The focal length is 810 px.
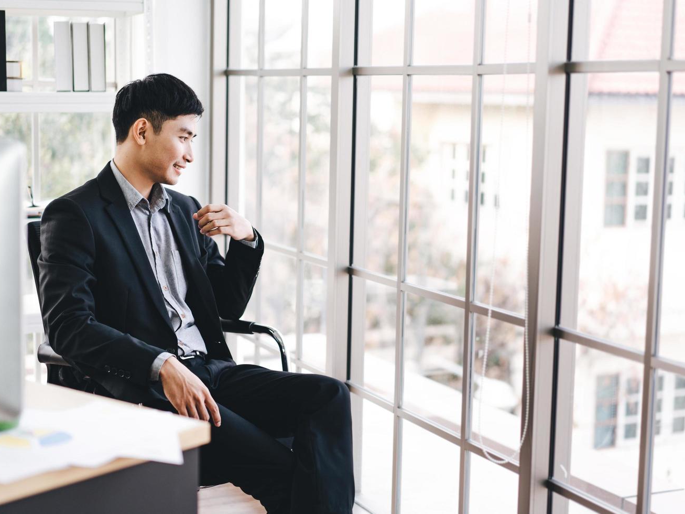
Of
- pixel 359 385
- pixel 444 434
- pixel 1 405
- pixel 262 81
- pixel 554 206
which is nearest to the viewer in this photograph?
pixel 1 405

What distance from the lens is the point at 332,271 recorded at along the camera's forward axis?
2.87m

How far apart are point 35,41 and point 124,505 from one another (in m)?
2.77

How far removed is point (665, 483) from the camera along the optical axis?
1.81 metres

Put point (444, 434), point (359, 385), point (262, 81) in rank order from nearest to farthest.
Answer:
point (444, 434), point (359, 385), point (262, 81)

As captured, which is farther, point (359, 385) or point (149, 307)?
point (359, 385)

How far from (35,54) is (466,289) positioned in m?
2.33

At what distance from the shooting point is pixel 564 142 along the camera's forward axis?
1997 mm

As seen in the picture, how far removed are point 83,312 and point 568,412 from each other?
4.19ft

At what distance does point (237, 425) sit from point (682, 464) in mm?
1081

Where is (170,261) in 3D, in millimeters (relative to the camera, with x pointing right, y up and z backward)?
(-530, -15, -2487)

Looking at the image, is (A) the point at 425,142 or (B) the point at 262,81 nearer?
(A) the point at 425,142

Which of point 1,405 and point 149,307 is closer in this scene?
point 1,405

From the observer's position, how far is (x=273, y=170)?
343cm

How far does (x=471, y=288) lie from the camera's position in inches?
89.9

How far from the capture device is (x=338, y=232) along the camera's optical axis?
2.82 metres

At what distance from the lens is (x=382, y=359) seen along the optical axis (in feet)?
9.36

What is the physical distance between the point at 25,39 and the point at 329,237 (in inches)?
68.0

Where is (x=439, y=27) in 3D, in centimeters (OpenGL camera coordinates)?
(29, 68, -243)

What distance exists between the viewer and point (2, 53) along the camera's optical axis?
3110 mm

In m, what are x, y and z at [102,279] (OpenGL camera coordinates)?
(-0.67, -0.06, -2.27)

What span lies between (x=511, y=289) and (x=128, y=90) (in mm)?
1248

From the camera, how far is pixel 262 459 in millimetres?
2151
